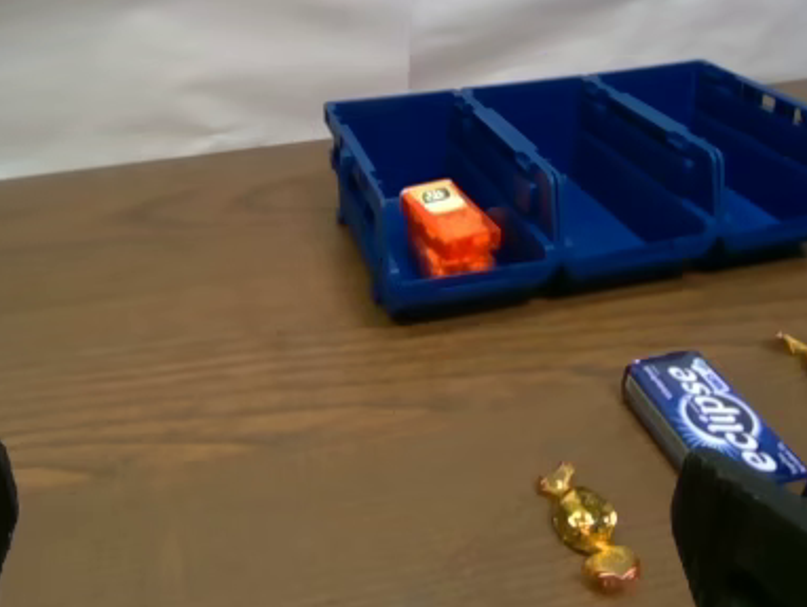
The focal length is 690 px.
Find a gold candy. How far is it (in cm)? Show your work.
Pixel: (582, 514)
Edges: (565, 542), (614, 511)
Span in pixels = sqrt((614 - 565)^2 + (542 - 511)^2) = 58 px
True span: about 2.3 cm
Depth = focal length * true span / span in pixels = 690 * 2.3 / 58 = 27.4 cm
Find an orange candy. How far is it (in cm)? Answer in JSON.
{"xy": [455, 231], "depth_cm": 39.7}
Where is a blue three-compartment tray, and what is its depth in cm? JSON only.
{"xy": [643, 170], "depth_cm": 44.5}
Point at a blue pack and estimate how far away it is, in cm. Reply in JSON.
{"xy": [693, 413], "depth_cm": 29.7}
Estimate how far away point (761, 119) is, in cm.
46.1
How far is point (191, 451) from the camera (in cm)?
32.3
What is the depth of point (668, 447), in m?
0.30
